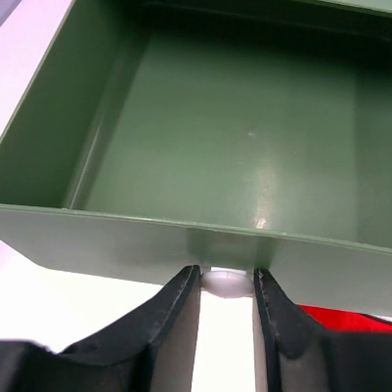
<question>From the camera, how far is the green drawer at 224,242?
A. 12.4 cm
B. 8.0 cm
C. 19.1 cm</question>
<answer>A.</answer>
